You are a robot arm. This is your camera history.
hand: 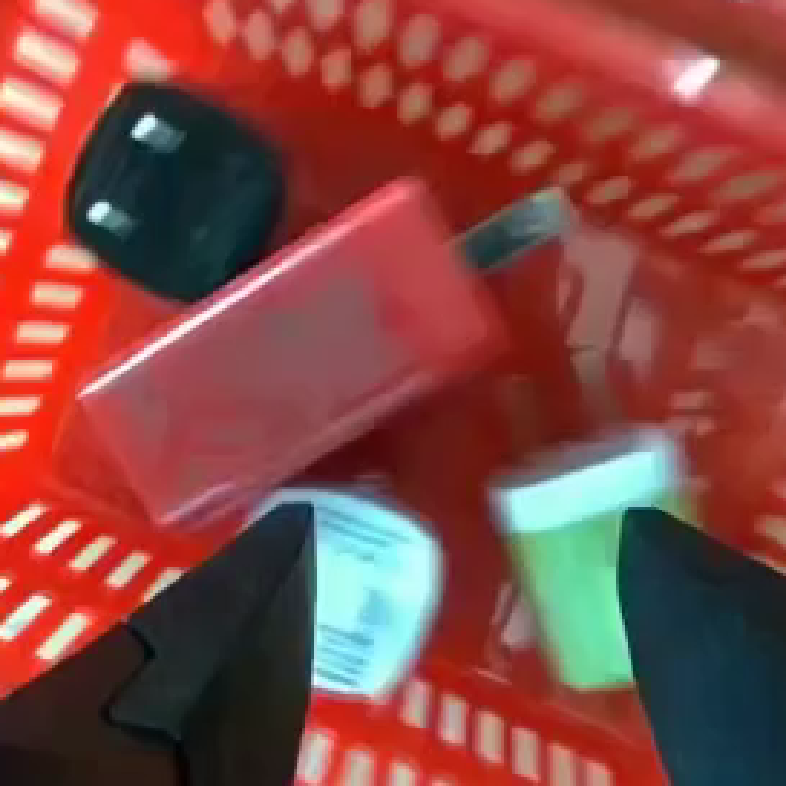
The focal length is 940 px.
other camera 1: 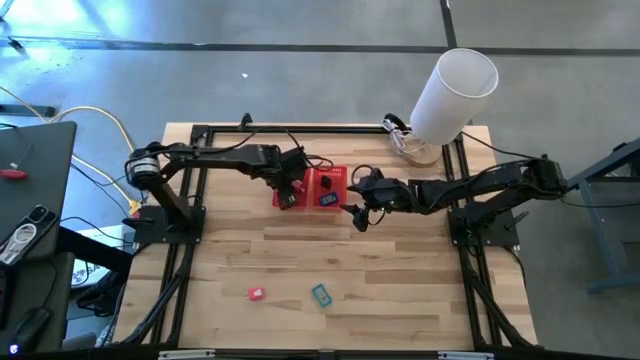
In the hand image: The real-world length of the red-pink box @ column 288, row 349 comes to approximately 2 in.
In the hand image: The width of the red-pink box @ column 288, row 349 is 1 in.
